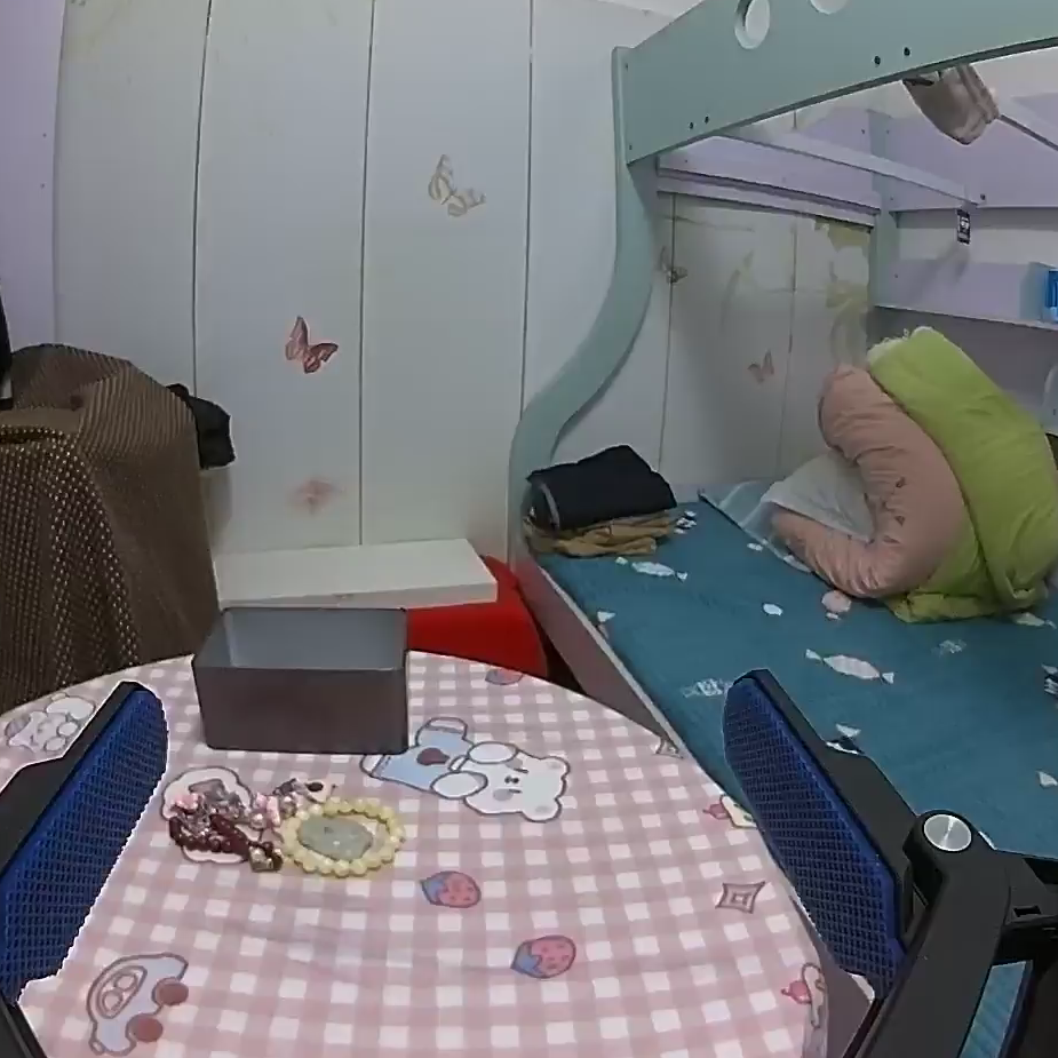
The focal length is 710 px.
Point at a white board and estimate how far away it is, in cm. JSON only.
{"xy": [452, 46], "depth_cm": 151.6}
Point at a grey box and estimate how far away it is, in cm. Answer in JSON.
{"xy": [280, 675], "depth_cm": 44.5}
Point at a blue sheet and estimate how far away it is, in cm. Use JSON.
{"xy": [720, 603], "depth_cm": 134.1}
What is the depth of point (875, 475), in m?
1.315
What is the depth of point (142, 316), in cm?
156.7
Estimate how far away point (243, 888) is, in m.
0.335
